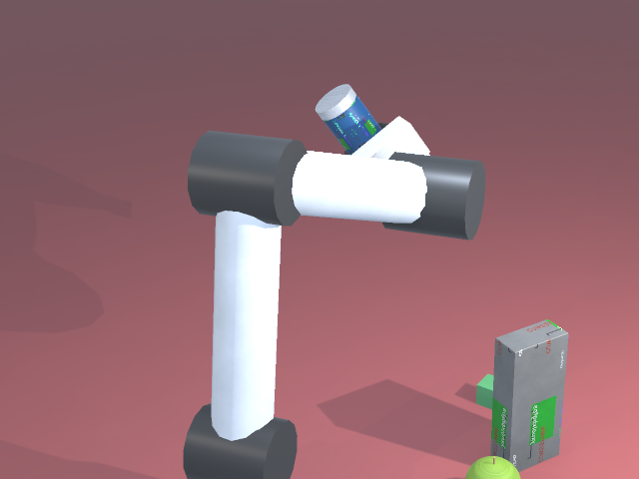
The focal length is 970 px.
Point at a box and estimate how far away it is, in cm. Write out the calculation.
Location: (528, 394)
Endpoints: (493, 392), (563, 398)
Span in pixels = √((563 - 493)² + (398 - 392)²) = 70 px
Physical span ≈ 9.5 cm
Distance from the camera = focal length × physical span / span in pixels = 970 × 9.5 / 70 = 131.6 cm
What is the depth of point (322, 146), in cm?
238.7
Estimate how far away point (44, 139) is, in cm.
252.5
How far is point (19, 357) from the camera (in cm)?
160.3
